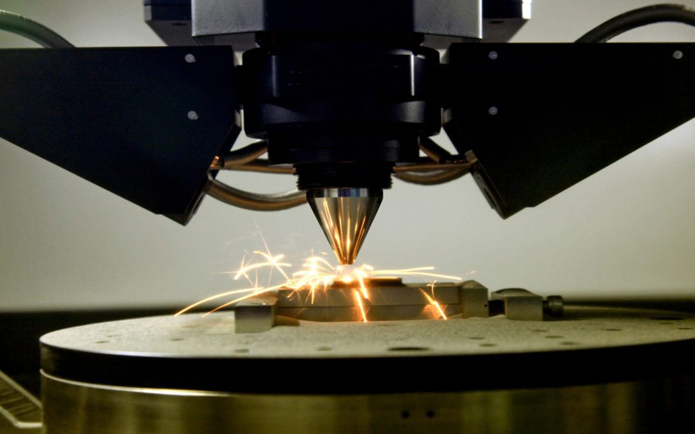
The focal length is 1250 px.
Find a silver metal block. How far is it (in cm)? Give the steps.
Pixel: (255, 314)
Edge pixels: (234, 329), (277, 298)
Span in the image = sqrt((277 - 234)^2 + (329 - 298)^2) = 53 px
Physical span: about 3.0 cm
Depth = focal length * physical span / span in the image = 1250 * 3.0 / 53 = 70.8 cm
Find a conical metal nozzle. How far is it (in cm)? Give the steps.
Pixel: (345, 217)
Edge pixels: (341, 188), (351, 263)
Span in the image = sqrt((351 - 341)^2 + (263 - 188)^2) = 76 px
Physical span: about 4.7 cm
Depth = focal length * physical span / span in the image = 1250 * 4.7 / 76 = 77.3 cm
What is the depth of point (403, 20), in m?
0.730
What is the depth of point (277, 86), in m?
0.729
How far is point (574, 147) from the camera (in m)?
0.765
